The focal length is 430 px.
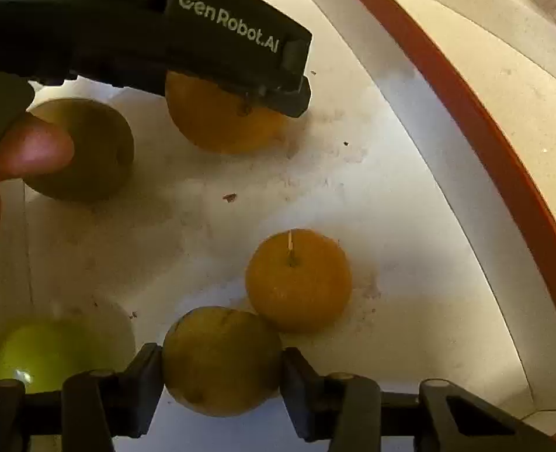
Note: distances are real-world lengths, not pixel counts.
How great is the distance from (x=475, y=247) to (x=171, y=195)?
0.149 meters

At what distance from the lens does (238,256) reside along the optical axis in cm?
20.0

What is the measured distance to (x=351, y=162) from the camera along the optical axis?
0.211 meters

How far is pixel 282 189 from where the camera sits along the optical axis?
0.210 meters

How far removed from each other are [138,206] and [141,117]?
0.191 feet

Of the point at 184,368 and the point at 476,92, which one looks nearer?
the point at 184,368

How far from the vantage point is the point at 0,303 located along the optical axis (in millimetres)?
178

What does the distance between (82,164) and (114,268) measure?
0.054 meters

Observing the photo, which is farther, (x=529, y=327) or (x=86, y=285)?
(x=86, y=285)

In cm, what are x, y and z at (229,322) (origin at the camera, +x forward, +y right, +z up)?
(12.3, -1.4, -2.8)

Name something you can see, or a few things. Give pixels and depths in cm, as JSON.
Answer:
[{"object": "green fruit", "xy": [41, 356], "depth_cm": 14.6}, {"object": "small orange", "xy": [296, 280], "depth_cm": 16.4}, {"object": "brownish-green round fruit", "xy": [221, 359], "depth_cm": 11.6}]

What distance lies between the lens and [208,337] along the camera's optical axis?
119 mm

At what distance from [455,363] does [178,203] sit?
0.495ft

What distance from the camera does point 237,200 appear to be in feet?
0.693

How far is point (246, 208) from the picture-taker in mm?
209

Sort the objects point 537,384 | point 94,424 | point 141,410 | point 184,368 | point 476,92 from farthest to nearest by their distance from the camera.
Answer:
point 476,92, point 537,384, point 184,368, point 141,410, point 94,424

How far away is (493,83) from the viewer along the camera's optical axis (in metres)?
0.290

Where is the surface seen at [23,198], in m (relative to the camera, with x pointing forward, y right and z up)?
(0.228, -0.151, 0.018)
